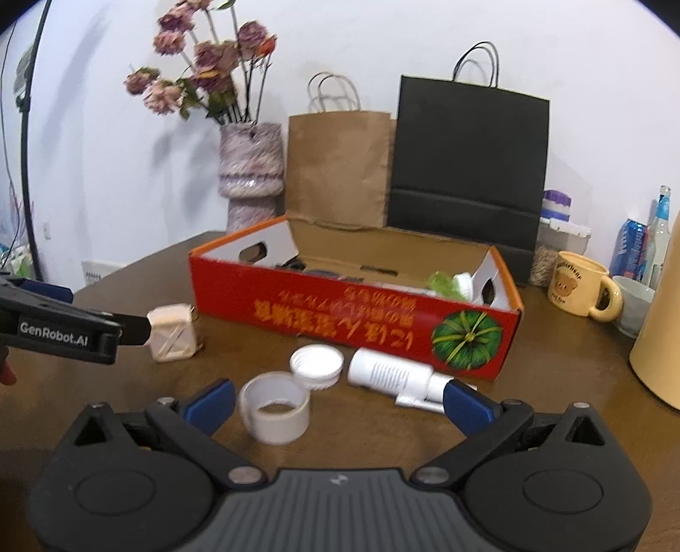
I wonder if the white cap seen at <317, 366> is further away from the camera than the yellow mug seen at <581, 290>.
no

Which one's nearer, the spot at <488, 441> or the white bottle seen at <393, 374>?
Looks like the spot at <488, 441>.

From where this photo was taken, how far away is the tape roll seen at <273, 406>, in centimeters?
Roughly 21.3cm from the viewpoint.

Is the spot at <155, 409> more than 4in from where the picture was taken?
no

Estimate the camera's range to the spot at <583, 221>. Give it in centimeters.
51.3cm.

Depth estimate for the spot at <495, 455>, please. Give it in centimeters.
6.1cm, roughly.

